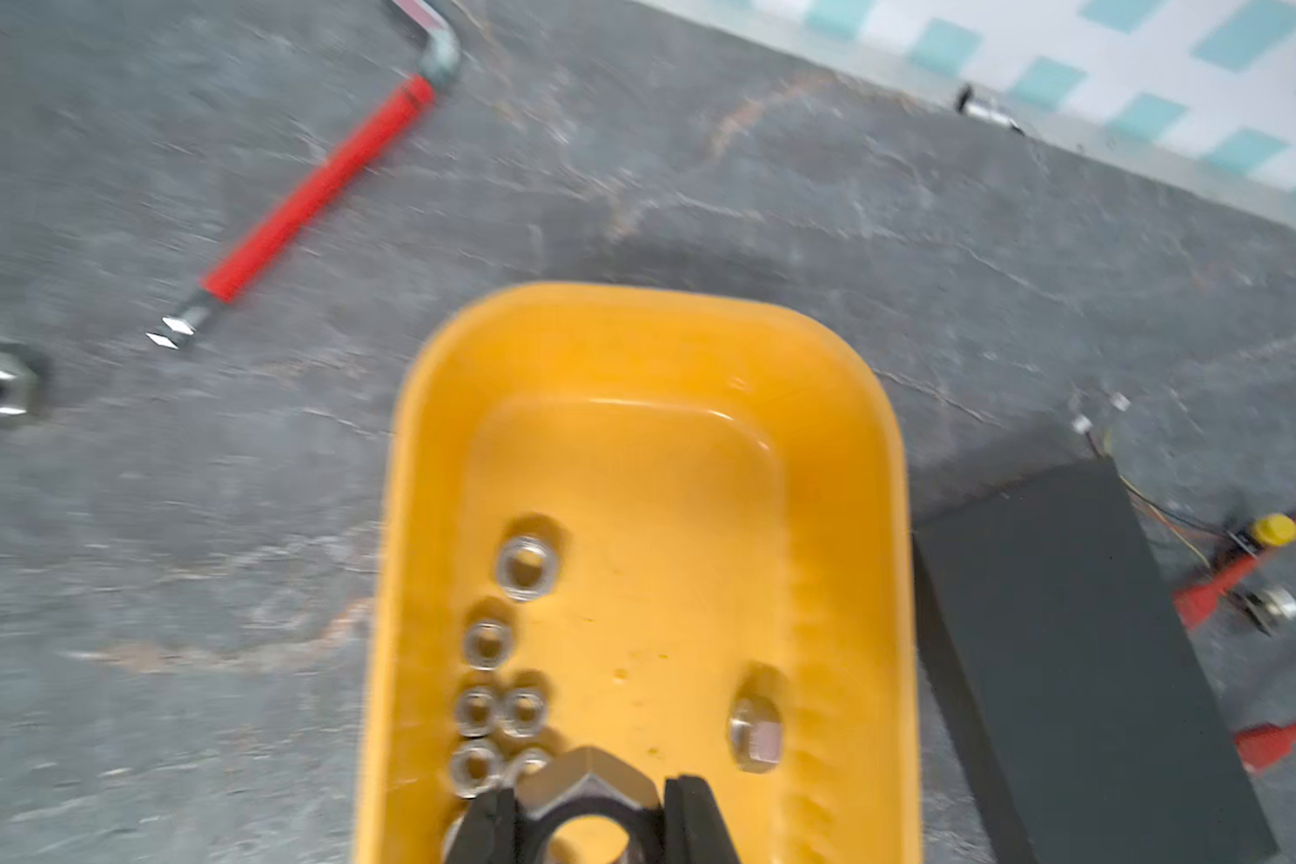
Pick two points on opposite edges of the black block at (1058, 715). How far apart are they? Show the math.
Physical span ≈ 10.6 cm
Edge pixels: (957, 756), (1197, 659)
Span in the image = sqrt((1197 - 957)^2 + (756 - 659)^2) = 259 px
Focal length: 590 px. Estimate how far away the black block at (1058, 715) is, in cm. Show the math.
Depth = focal length * physical span / span in the image = 590 * 10.6 / 259 = 24.1 cm
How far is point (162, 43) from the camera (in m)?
0.26
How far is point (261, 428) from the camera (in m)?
0.24
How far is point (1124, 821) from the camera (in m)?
0.23
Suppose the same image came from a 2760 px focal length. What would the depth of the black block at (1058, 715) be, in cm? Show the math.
Depth = focal length * physical span / span in the image = 2760 * 10.6 / 259 = 113.0 cm
